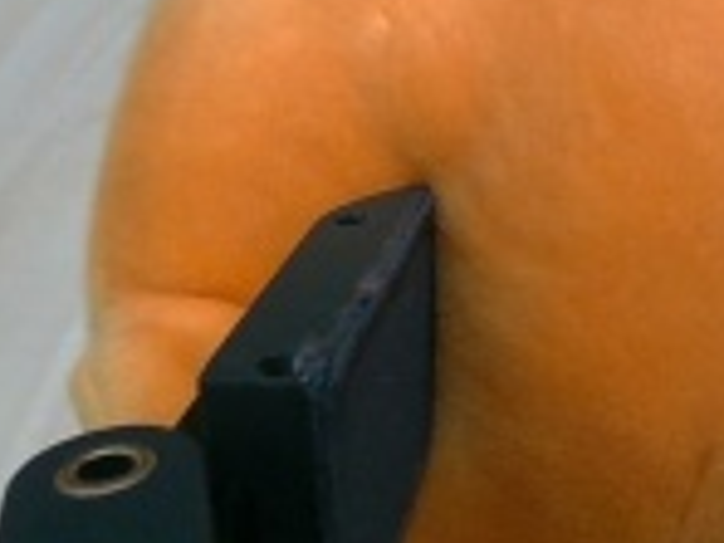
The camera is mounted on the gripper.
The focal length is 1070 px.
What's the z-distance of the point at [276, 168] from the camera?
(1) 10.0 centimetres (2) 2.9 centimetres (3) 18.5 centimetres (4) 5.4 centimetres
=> (1)
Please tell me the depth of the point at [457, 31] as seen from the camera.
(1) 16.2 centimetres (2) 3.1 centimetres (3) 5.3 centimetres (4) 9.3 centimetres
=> (4)
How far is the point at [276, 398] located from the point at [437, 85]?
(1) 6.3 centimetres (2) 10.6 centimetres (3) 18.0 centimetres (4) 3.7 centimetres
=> (4)
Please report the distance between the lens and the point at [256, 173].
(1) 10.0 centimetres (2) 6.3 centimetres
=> (1)
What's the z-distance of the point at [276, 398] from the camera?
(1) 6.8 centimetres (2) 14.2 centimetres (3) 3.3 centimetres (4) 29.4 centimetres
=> (1)
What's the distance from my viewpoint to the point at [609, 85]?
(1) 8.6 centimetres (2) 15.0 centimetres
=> (1)
